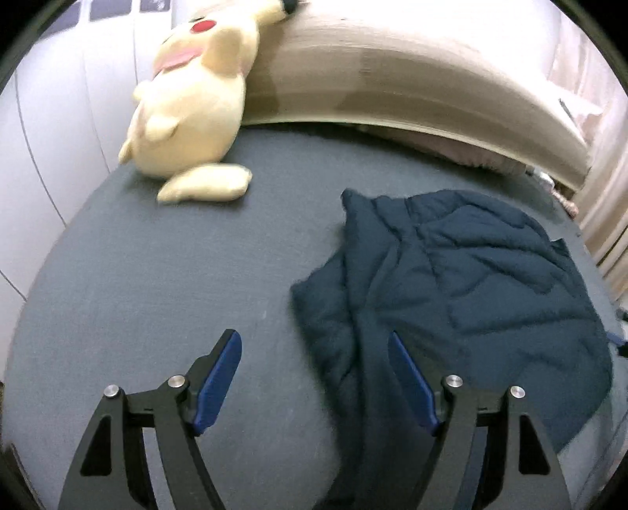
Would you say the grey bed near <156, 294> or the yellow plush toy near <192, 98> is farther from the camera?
yellow plush toy
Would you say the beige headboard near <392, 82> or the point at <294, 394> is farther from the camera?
beige headboard near <392, 82>
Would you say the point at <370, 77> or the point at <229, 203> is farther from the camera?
point at <370, 77>
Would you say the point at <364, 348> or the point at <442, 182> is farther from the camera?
point at <442, 182>
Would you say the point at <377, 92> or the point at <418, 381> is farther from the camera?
point at <377, 92>
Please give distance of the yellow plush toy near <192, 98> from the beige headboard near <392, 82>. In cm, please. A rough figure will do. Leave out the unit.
35
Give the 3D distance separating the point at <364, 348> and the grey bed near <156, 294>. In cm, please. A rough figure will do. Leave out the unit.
17
